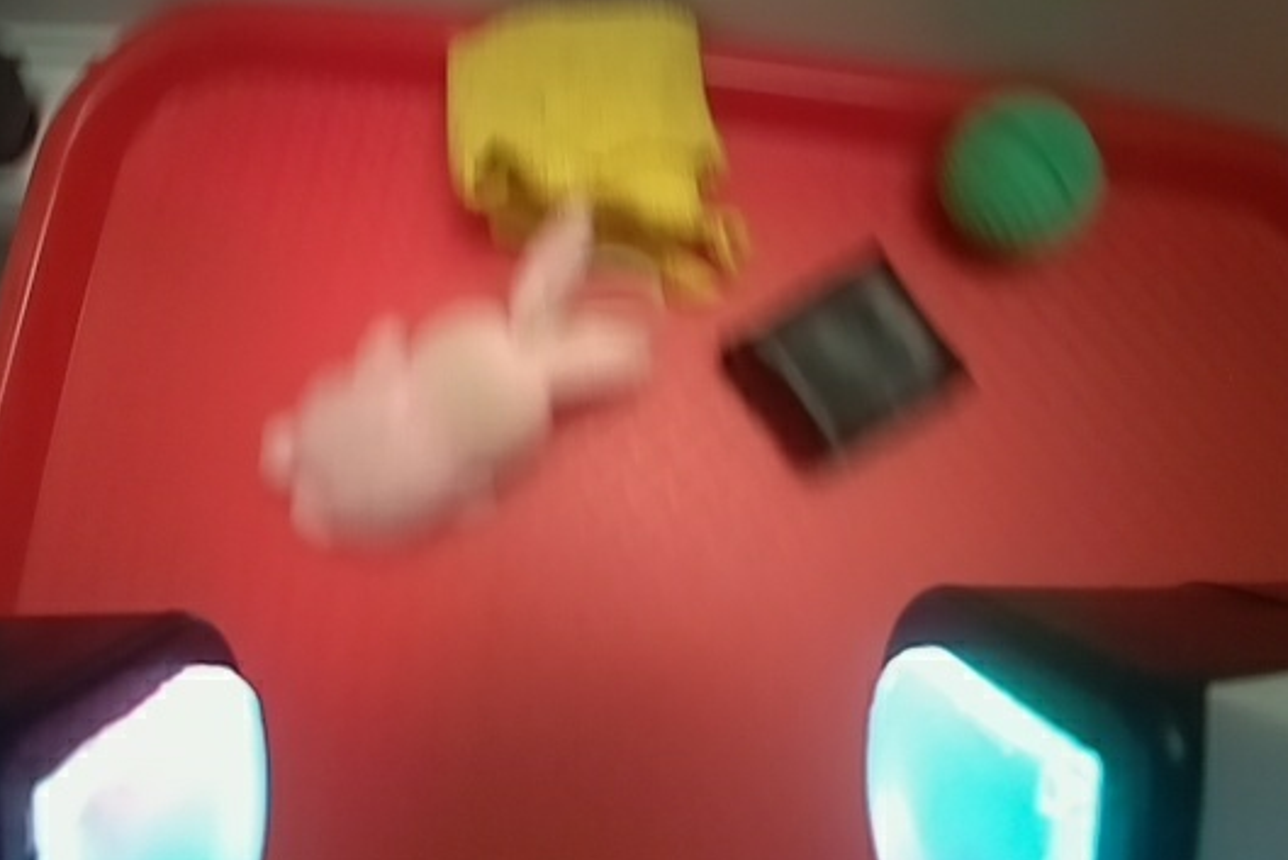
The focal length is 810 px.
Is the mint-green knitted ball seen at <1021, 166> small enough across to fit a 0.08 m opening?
yes
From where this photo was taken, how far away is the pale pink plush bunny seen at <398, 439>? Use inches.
7.5 in
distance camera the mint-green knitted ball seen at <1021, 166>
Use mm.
204 mm
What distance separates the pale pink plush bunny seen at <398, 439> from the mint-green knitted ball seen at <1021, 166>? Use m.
0.175 m
